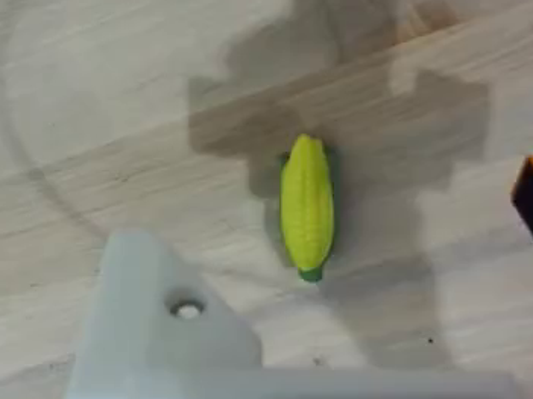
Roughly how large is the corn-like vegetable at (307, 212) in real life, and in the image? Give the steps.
True size ≈ 9.1 cm
Endpoints: (307, 135), (307, 281)
Size in the image = 281 - 135 = 146 px
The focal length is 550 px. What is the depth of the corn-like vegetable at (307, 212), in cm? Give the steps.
Depth = focal length × true size / size in the image = 550 × 9.1 / 146 = 34.3 cm
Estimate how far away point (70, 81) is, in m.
0.352
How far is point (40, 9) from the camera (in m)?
0.345
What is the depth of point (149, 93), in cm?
35.2
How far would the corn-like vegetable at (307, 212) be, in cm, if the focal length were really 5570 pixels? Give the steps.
Depth = focal length × true size / size in the image = 5570 × 9.1 / 146 = 347.2 cm
